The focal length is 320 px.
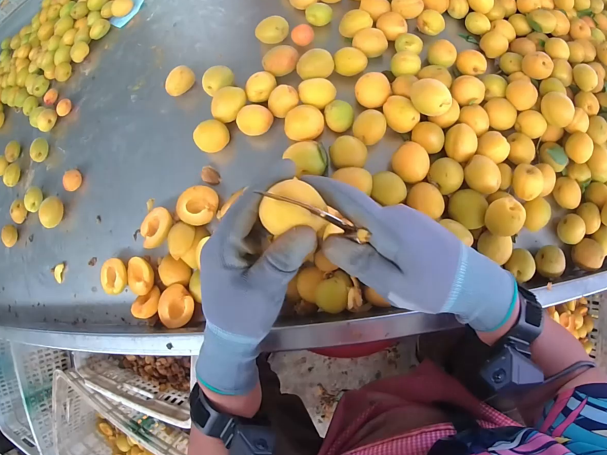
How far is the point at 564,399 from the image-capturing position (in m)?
0.180

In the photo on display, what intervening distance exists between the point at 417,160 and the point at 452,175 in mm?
45

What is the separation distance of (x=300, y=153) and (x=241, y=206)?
15.4cm

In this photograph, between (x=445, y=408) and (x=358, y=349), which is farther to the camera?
(x=358, y=349)

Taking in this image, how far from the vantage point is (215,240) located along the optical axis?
0.718ft

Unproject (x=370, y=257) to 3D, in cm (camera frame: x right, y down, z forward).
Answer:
(4.4, 2.0, 20.7)

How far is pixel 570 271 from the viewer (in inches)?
13.24

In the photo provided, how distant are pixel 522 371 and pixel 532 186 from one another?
0.235 meters

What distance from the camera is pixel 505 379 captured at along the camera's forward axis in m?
0.174

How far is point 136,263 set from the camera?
371mm

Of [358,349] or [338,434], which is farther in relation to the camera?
[358,349]

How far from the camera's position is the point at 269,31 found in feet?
1.256

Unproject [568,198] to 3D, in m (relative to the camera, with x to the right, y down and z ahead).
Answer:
(0.359, -0.048, 0.320)

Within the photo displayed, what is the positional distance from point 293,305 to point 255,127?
218 mm

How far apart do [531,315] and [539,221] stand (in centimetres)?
18.9

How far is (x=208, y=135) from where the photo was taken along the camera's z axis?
1.227 ft

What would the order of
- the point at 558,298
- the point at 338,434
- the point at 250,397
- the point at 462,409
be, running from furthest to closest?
the point at 338,434 → the point at 462,409 → the point at 558,298 → the point at 250,397

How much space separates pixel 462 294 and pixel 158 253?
359 millimetres

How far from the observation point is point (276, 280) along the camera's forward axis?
213 mm

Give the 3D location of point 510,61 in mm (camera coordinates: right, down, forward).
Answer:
(289, -257, 344)

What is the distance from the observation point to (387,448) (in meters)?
0.294

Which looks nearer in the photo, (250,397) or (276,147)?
(250,397)

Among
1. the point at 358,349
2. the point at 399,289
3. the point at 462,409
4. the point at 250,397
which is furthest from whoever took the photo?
the point at 358,349
